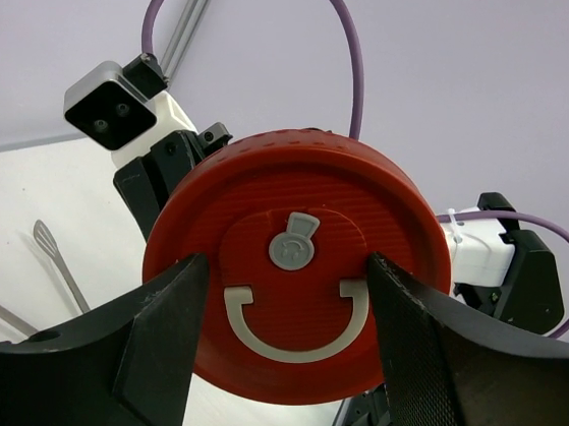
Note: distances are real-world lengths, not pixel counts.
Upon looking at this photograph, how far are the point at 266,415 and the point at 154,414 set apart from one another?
1.795 ft

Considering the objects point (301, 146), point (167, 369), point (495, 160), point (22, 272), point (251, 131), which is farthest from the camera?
point (251, 131)

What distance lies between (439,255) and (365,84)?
2.182ft

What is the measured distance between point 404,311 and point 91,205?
2.245 ft

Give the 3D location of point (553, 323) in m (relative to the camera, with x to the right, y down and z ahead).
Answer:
(0.259, 0.107, 0.382)

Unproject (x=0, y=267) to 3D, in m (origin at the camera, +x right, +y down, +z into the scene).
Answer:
(-0.374, 0.072, 0.514)

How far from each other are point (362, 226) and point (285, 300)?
4.1 cm

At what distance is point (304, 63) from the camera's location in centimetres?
78.0

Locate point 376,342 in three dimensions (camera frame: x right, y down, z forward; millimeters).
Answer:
(38, 54, 166)

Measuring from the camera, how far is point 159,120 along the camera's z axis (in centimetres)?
25.6

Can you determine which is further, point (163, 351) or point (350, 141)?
point (350, 141)

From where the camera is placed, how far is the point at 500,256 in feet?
1.15

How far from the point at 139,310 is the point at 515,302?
0.37 m

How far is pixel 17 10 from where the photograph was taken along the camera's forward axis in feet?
1.79

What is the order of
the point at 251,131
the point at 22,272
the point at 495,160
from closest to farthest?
the point at 22,272 < the point at 495,160 < the point at 251,131

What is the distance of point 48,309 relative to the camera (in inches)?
20.13

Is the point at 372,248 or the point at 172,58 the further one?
the point at 172,58

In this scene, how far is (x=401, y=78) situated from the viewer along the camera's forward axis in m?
0.72

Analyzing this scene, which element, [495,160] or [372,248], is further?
[495,160]

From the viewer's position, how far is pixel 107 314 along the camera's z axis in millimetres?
88

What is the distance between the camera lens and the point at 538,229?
716 millimetres

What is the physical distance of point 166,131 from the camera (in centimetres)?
25.7

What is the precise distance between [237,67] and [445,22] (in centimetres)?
41.2
